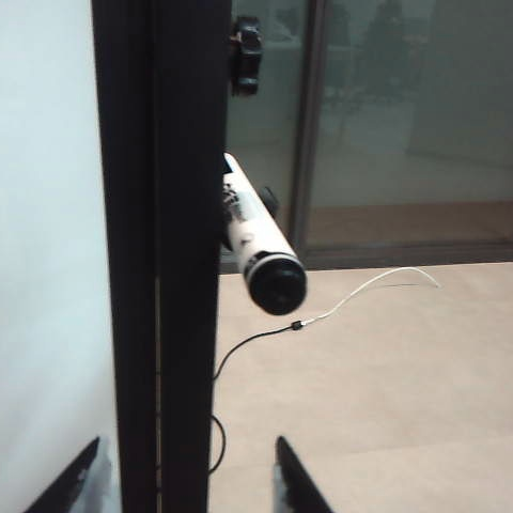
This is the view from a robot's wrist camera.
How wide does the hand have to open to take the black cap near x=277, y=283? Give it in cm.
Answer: 1.4 centimetres
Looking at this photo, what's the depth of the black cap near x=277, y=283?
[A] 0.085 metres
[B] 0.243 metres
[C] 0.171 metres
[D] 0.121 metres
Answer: [D]
